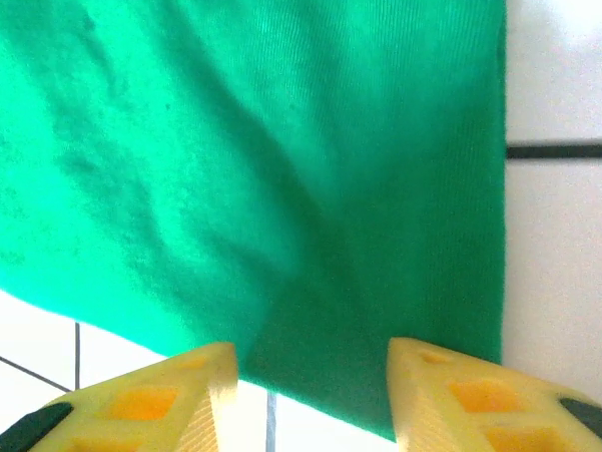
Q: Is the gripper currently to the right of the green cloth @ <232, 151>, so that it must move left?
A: yes
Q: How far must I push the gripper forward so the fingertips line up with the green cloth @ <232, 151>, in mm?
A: Close to 36 mm.
